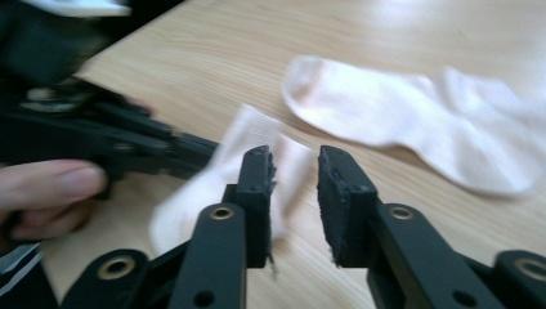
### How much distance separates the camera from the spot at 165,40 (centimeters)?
38.8 cm.

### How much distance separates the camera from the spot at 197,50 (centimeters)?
34.3 cm.

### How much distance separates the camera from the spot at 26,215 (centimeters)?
16.3 cm.

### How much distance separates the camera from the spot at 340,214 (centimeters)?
7.5 cm.

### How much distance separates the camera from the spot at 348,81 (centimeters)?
22.7 cm.

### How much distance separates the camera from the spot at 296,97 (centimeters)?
22.2 cm.

